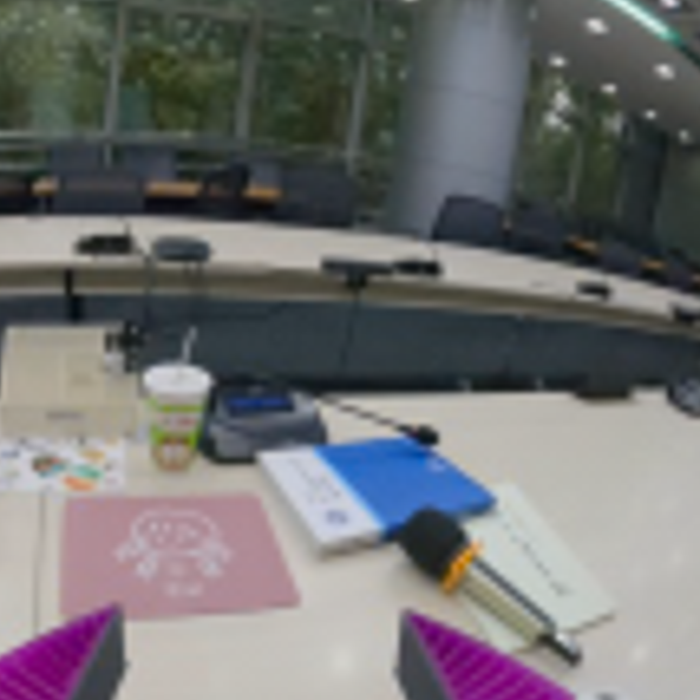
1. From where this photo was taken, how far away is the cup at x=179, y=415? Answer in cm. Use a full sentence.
From where the picture was taken, the cup at x=179, y=415 is about 72.1 cm away.
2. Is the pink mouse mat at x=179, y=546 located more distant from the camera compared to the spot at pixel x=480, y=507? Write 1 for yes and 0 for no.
0
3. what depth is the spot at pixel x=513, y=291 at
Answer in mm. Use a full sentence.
In this image, the depth of the spot at pixel x=513, y=291 is roughly 2495 mm.
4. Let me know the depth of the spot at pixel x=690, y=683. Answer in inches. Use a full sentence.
Along the camera's viewing axis, the spot at pixel x=690, y=683 is 20.7 in out.
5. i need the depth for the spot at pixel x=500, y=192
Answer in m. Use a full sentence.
From the lens, the spot at pixel x=500, y=192 is about 4.430 m away.
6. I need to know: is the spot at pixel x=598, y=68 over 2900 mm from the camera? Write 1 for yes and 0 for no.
1
